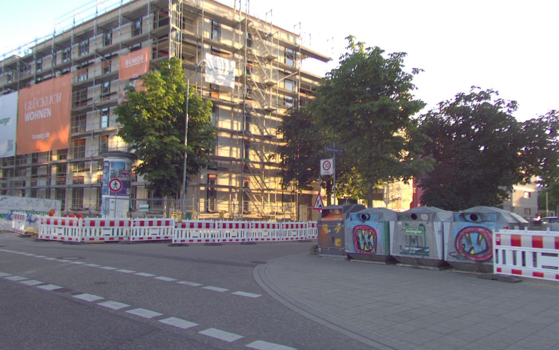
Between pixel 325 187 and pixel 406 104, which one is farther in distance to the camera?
pixel 325 187

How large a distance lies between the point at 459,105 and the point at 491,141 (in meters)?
2.93

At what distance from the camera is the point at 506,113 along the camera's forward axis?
57.8 feet

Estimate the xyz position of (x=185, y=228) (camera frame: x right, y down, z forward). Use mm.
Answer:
(-4114, 2240, 16128)

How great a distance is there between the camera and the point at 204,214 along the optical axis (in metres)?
26.7

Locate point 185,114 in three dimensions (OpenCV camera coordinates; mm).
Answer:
(-4906, -3047, 19559)

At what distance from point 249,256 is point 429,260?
20.1 ft

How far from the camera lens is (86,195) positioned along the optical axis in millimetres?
29732

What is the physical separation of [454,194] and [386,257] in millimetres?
8792

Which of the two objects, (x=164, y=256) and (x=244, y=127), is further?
(x=244, y=127)

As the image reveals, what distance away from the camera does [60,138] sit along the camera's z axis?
99.2 feet

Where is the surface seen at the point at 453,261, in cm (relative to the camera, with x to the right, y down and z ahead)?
(431, 211, 960)

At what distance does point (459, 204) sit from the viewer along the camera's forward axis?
17.9 metres

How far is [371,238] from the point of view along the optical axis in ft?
36.9

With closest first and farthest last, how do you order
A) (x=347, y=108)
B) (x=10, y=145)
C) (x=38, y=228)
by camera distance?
(x=347, y=108) → (x=38, y=228) → (x=10, y=145)

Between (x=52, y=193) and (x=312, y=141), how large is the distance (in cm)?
2349

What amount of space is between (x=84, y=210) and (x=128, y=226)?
15.9 metres

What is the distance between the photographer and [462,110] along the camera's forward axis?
18876 mm

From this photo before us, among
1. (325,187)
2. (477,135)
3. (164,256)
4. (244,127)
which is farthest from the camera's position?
(325,187)

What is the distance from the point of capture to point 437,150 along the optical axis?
19.6 metres

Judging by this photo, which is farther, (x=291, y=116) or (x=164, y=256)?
(x=291, y=116)

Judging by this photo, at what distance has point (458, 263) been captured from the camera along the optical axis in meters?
9.51

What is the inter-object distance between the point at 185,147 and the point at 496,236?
14.0 metres
